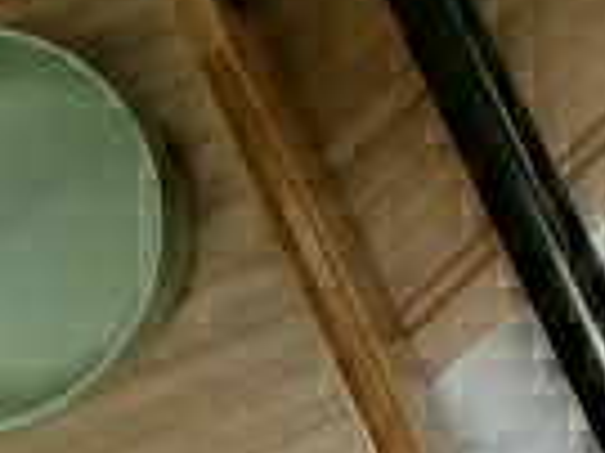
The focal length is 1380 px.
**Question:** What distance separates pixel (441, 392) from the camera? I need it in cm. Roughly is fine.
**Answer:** roughly 45 centimeters

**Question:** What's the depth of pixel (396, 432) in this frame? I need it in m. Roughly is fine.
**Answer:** roughly 0.34 meters

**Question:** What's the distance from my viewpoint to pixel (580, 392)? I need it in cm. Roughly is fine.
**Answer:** roughly 36 centimeters

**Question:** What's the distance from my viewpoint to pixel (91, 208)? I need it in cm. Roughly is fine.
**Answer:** roughly 43 centimeters

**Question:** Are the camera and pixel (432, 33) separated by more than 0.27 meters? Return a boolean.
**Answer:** true

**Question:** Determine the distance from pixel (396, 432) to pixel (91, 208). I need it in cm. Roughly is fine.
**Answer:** roughly 14 centimeters

